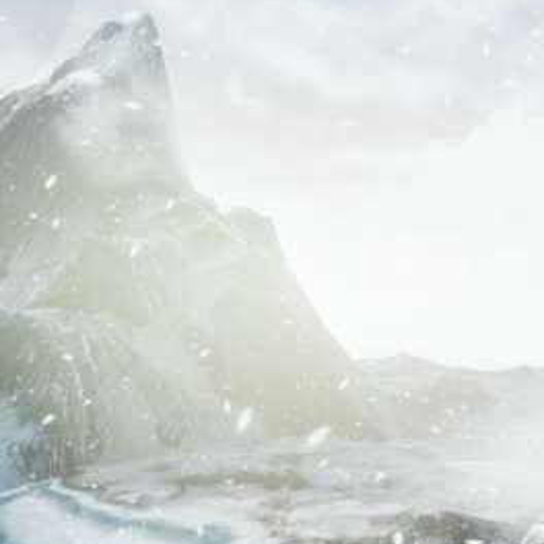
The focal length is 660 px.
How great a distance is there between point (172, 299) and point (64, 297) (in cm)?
569

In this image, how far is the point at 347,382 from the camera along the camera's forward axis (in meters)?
39.2

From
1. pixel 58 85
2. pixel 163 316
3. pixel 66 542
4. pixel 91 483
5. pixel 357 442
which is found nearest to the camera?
pixel 66 542

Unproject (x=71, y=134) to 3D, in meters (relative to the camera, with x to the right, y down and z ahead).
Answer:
(-14.81, -10.51, 54.85)

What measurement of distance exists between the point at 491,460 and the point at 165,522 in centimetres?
1857

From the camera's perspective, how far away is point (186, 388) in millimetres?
32777

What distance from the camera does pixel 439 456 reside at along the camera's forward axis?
32282mm

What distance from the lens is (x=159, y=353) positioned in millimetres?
34341

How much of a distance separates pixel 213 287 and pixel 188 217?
8.76m

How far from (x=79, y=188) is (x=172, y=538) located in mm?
37004

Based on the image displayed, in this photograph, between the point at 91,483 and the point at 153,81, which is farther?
the point at 153,81

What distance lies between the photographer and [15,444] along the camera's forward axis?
25.7 m

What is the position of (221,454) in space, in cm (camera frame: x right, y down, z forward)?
(-187, 774, 2870)

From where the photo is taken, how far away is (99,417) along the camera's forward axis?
28998 millimetres

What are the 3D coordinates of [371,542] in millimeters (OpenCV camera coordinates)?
(2772, 7290, 17449)

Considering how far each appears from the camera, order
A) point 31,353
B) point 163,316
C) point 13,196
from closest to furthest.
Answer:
point 31,353 < point 163,316 < point 13,196

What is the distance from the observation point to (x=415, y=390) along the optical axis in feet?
161

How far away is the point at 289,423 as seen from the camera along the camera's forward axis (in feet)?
114

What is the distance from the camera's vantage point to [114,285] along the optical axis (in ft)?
122

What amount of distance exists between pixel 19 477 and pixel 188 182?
33.0 meters

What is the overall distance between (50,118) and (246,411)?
32102mm

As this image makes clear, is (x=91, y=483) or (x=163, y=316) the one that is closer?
(x=91, y=483)

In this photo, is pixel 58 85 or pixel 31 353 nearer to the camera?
pixel 31 353
